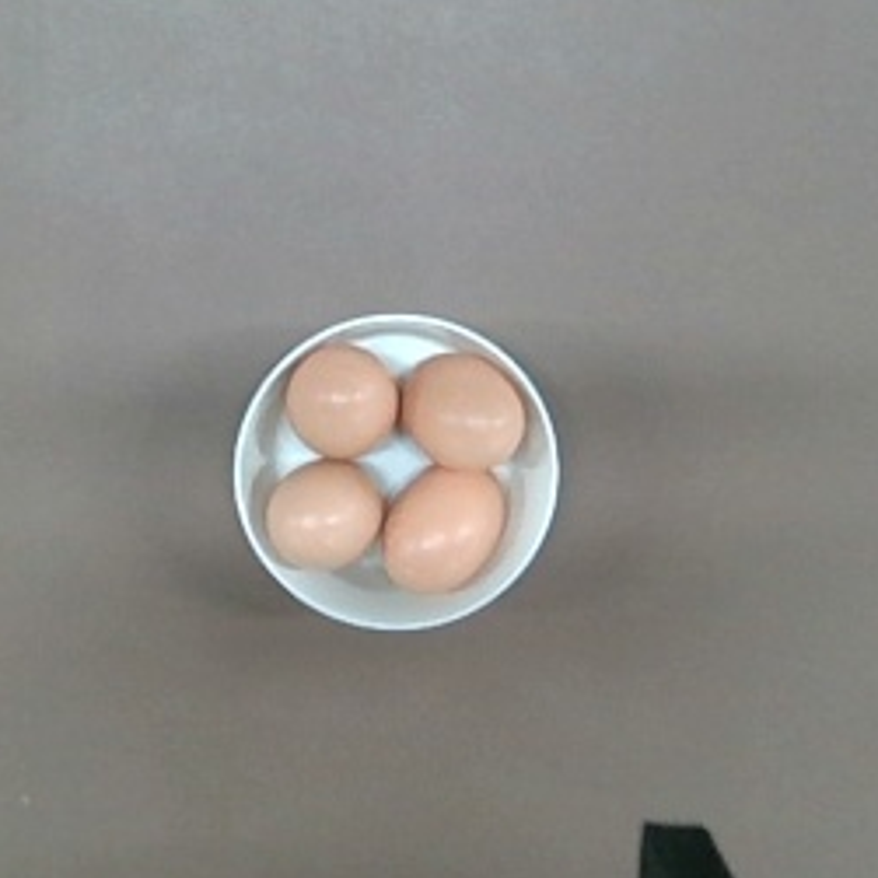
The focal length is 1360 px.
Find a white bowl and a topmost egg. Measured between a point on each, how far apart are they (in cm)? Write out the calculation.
White bowl: pixel (351, 596), depth: about 51.9 cm
Topmost egg: pixel (344, 397), depth: about 49.2 cm
Gap in the image plane: about 7.7 cm
Depth gap = 51.9 - 49.2 = 2.7 cm
Total distance = sqrt(gap in the image plane^2 + depth gap^2) = sqrt(7.7^2 + 2.7^2) = 8.2 cm
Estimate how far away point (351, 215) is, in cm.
53.3
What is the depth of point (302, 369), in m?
0.498
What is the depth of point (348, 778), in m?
0.567
